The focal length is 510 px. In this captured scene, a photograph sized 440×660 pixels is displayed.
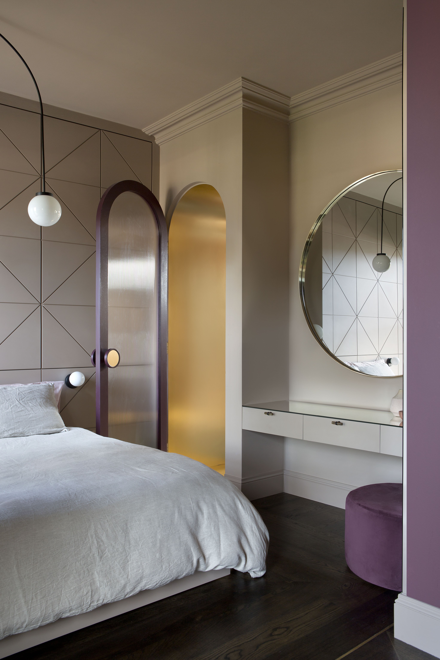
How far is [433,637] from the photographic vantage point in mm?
1960

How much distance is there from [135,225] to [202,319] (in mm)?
1154

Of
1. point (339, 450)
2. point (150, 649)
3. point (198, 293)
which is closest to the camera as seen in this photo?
point (150, 649)

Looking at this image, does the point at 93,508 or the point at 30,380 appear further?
the point at 30,380

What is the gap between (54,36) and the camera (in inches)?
120

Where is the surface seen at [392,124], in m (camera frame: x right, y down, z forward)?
(1.12, -1.34, 3.35)

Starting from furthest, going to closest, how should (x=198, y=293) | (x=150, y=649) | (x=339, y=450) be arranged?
1. (x=198, y=293)
2. (x=339, y=450)
3. (x=150, y=649)

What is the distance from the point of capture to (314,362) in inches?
152

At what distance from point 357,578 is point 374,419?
0.91 m

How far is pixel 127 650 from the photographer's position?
1.94m

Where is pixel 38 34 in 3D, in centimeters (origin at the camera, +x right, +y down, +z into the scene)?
(-107, -174, 303)

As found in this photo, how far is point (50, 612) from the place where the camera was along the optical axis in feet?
6.02

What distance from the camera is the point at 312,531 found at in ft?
10.3

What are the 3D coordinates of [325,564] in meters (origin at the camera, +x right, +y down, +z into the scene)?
(0.55, 1.23, 2.69)

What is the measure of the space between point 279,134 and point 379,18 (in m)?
1.21

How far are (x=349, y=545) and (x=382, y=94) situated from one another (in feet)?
9.23

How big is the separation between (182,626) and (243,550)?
0.45 meters

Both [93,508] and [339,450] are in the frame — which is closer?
[93,508]

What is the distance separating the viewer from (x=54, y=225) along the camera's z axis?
3900mm

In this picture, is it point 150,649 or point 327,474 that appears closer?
point 150,649

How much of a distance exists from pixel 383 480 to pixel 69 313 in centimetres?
257

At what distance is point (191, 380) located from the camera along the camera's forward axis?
15.1 feet

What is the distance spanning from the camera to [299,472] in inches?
152
